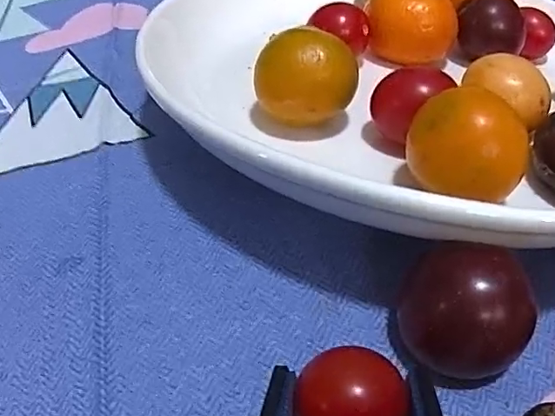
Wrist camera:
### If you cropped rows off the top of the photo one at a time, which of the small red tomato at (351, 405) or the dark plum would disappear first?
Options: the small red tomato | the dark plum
the dark plum

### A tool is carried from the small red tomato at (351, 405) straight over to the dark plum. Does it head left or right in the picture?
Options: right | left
right

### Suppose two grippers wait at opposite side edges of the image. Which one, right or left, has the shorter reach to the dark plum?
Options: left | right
right

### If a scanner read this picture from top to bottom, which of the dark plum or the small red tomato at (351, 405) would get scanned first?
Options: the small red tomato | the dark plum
the dark plum

